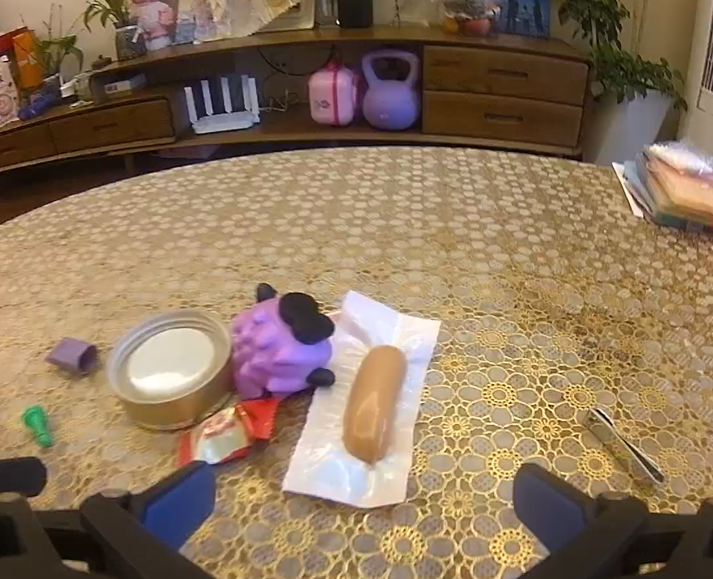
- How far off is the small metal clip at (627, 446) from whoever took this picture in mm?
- Looks like 209 mm.
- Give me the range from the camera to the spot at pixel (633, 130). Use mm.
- I'd say 1351 mm.
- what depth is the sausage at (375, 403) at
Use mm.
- The camera is 235 mm from the sausage at (375, 403).
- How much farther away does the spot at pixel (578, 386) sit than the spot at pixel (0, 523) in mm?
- 195 mm.
